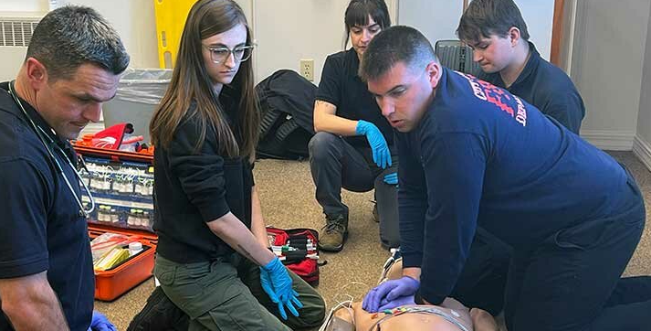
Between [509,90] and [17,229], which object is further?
[509,90]

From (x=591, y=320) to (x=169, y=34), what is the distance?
296 cm

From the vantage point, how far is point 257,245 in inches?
85.2

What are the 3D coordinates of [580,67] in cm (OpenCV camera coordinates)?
(137, -53, 420)

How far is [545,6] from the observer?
161 inches

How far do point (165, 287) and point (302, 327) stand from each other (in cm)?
49

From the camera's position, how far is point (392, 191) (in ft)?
9.84

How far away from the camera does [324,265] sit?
2.84 m

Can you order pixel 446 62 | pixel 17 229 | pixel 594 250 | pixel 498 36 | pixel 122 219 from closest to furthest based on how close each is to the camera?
pixel 17 229, pixel 594 250, pixel 498 36, pixel 122 219, pixel 446 62

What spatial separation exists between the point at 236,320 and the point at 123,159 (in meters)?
1.18

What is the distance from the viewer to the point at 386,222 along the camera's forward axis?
2.99 m

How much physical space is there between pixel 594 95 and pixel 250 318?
113 inches

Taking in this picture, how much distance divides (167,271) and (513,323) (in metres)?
0.95

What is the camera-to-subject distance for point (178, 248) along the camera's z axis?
2.08 meters

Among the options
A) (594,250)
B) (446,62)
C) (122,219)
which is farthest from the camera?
(446,62)

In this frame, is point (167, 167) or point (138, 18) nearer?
point (167, 167)

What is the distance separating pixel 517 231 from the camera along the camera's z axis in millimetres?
1972

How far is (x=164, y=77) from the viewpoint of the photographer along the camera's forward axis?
4.12 m

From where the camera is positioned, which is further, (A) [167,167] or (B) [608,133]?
(B) [608,133]

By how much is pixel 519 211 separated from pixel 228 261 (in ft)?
2.70

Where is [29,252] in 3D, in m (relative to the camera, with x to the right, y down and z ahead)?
(-0.49, 0.14, 1.27)

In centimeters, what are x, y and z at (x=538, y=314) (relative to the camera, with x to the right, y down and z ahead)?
(55, 39, 202)

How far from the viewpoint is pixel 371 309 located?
1970 mm
